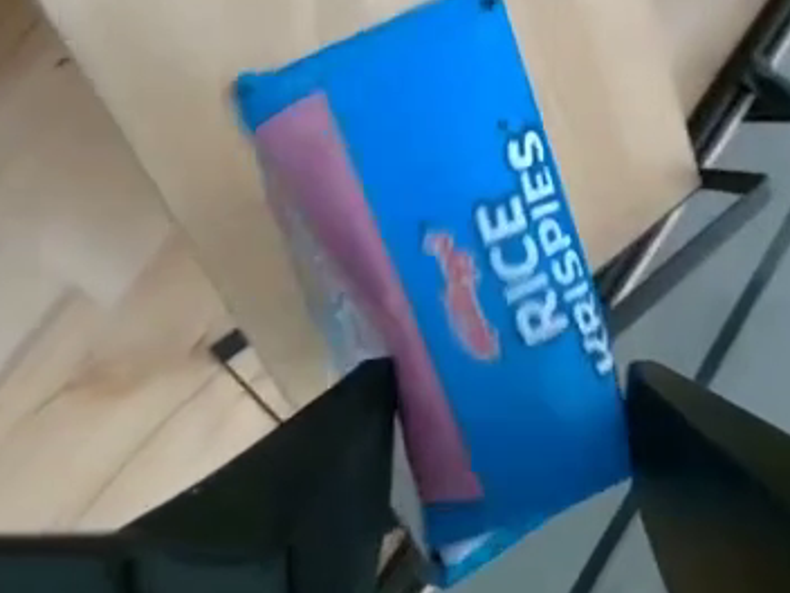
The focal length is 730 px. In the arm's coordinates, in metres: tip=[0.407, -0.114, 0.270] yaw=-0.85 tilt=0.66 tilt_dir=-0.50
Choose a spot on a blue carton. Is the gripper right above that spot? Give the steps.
Blue carton: pixel (436, 266)
Going straight down, the gripper lands at: (509, 391)
Error right in the picture ≈ -0.018 m
Error up in the picture ≈ 0.021 m
Picture right, in the arm's axes = (cos(yaw), sin(yaw)) = (cos(-0.85), sin(-0.85)) = (0.660, -0.751)
Picture up, in the arm's axes = (-sin(yaw), cos(yaw)) = (0.751, 0.660)
Move = error right × picture right + error up × picture up = -0.018 × (0.660, -0.751) + 0.021 × (0.751, 0.660) = (0.004, 0.027) m
Target = tip + move = (0.407, -0.114) + (0.004, 0.027) = (0.411, -0.087) m
Distance to move = √(0.004² + 0.027²) = 0.027 m
Lined up (within 0.02 m)? 0.027 ≥ 0.02, so no
